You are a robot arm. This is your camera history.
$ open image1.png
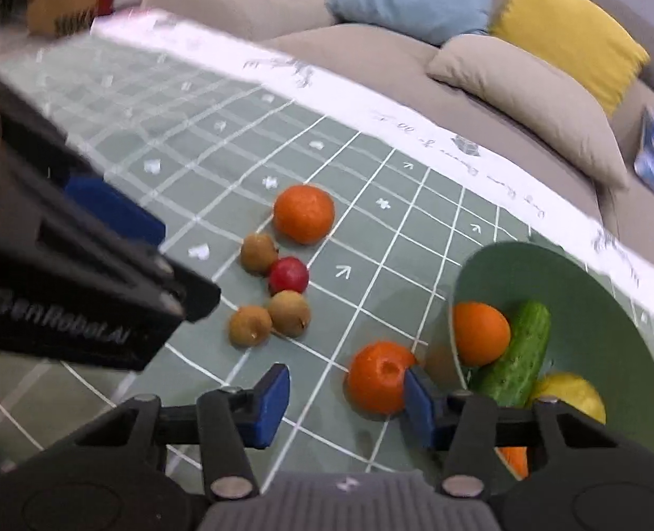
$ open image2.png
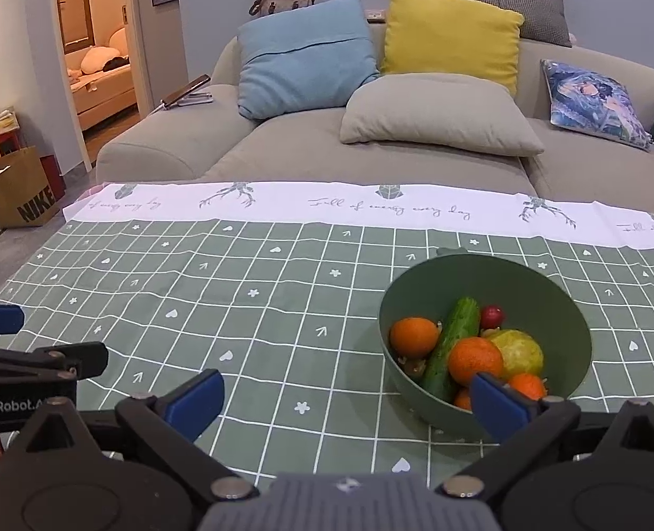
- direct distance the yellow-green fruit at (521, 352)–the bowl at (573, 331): 6.3 cm
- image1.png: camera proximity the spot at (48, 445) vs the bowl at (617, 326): The spot at (48, 445)
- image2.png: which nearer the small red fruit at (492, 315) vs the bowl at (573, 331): The bowl
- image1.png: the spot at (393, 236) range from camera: 34.5 cm
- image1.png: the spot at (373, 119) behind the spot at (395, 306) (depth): 20.7 cm
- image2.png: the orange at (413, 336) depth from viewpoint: 34.2 cm
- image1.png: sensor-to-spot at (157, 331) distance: 8.2 cm
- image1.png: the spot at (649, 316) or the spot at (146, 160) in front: The spot at (146, 160)
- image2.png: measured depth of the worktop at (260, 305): 47.1 cm
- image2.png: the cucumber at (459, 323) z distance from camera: 36.0 cm
